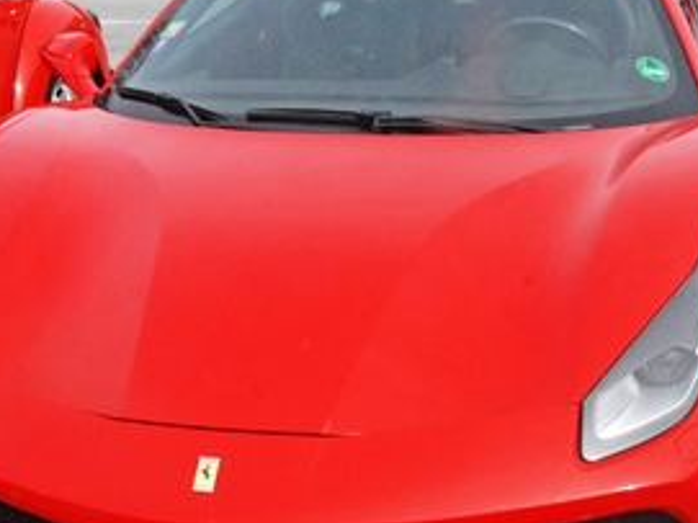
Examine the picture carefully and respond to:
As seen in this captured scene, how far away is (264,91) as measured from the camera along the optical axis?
3.79m

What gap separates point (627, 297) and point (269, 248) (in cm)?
79

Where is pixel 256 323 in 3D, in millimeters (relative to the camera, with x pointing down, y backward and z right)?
(127, -2837, -189)

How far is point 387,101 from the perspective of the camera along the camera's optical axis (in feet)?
12.1

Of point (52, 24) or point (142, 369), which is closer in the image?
point (142, 369)

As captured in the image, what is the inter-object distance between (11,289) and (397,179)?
36.1 inches

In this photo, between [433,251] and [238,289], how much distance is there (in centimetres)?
43

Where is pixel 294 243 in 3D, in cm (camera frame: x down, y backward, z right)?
(-4, -306, -12)

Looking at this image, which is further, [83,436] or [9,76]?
[9,76]

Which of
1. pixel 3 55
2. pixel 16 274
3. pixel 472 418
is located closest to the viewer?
pixel 472 418

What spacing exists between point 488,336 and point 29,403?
3.04ft

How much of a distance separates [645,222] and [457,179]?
1.51ft

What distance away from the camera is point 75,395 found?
9.04 ft

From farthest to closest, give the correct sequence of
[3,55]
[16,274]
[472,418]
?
1. [3,55]
2. [16,274]
3. [472,418]

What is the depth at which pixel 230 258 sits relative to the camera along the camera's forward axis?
119 inches

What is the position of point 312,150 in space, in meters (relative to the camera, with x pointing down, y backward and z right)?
(-0.28, -3.45, -0.09)

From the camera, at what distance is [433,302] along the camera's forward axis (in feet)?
9.35

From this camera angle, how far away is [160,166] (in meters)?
3.42

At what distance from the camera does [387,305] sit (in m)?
2.85

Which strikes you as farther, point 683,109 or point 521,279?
point 683,109

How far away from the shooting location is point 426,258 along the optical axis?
2.97 meters

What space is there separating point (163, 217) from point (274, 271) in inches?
14.4

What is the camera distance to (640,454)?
2548 mm
